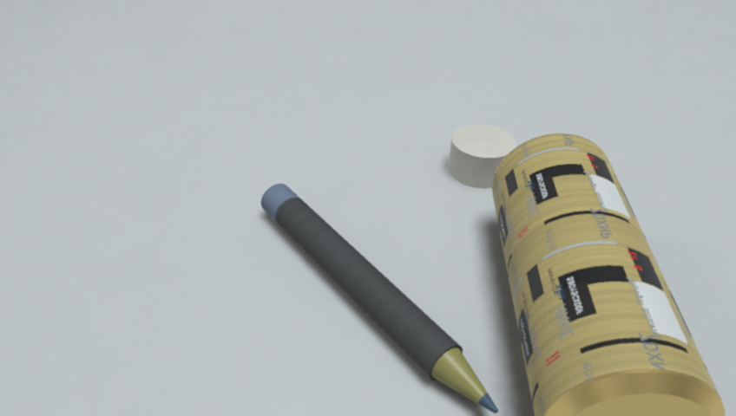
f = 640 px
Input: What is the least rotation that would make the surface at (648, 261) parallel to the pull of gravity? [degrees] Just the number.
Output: 55
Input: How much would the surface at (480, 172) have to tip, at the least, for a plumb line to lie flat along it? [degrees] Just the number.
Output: 0
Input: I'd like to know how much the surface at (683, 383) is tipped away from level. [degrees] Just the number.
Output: 48
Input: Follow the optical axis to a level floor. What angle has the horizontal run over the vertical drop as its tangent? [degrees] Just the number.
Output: 52
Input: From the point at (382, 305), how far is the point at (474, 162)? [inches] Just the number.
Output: 4.3
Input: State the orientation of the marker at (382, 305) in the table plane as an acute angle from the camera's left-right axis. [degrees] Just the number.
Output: 53
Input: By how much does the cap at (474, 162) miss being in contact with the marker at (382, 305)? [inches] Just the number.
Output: 3.2
